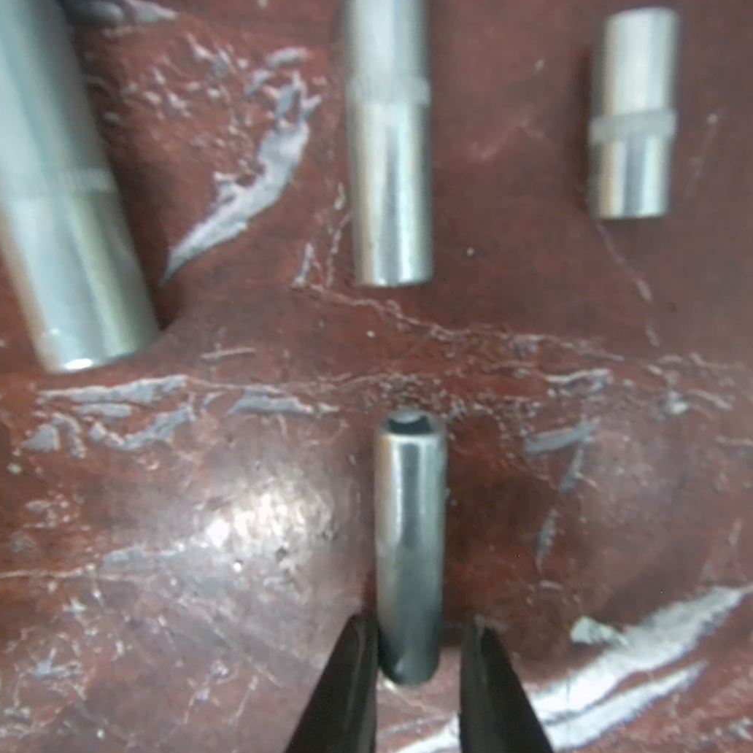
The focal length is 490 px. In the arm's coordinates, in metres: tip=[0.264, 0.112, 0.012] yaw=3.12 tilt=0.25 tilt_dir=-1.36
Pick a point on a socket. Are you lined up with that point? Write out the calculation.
Socket: at (410, 535)
Spot straight below the gripper: (417, 639)
Offset right in the picture ≈ -0.001 m
Offset up in the picture ≈ 0.023 m
Picture right, in the arm's axes = (cos(yaw), sin(yaw)) = (cos(3.12), sin(3.12)) = (-1.000, 0.022)
Picture up, in the arm's axes = (-sin(yaw), cos(yaw)) = (-0.022, -1.000)
Move = offset right · picture right + offset up · picture up = -0.001 · (-1.000, 0.022) + 0.023 · (-0.022, -1.000) = (0.000, -0.023) m
Goal = tip + move = (0.264, 0.112) + (0.000, -0.023) = (0.264, 0.089) m
Distance to move = √(0.000² + (-0.023)²) = 0.023 m
Lined up (within 0.02 m)? 0.023 ≥ 0.02, so no
